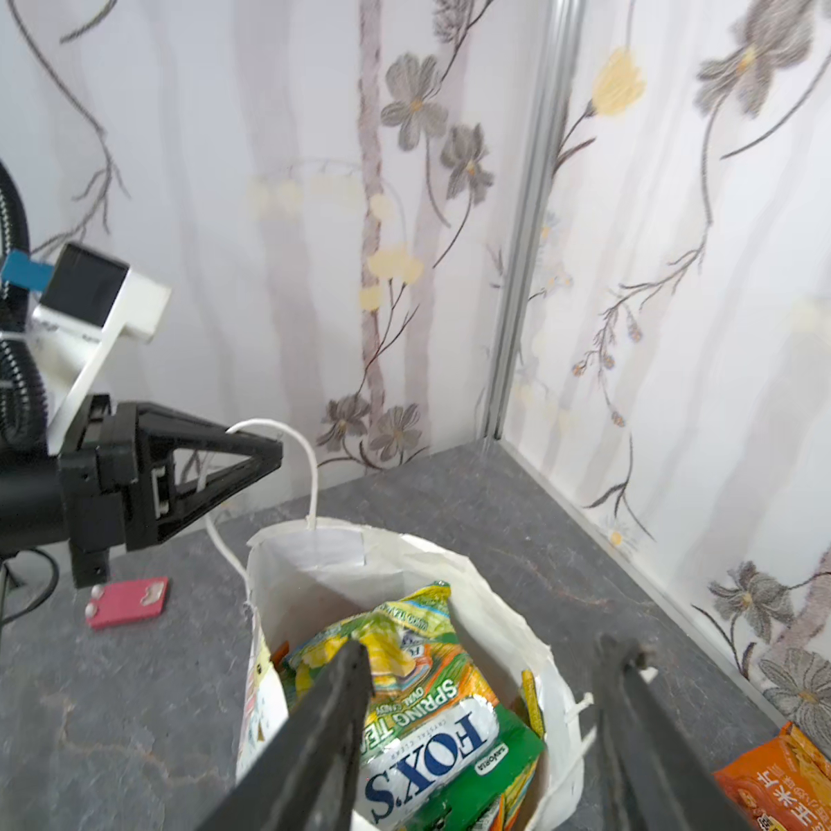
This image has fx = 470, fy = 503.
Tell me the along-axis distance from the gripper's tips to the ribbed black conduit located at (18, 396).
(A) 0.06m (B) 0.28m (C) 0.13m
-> C
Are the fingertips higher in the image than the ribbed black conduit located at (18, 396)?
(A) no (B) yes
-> A
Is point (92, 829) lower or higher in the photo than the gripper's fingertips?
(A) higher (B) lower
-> B
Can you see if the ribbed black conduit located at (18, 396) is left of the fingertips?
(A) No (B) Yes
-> B
